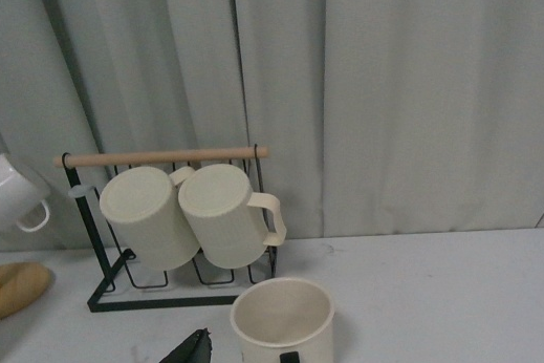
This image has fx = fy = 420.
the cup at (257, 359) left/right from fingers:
left: 71 mm
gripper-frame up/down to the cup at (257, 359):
down: 196 mm
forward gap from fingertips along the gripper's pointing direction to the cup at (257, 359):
178 mm
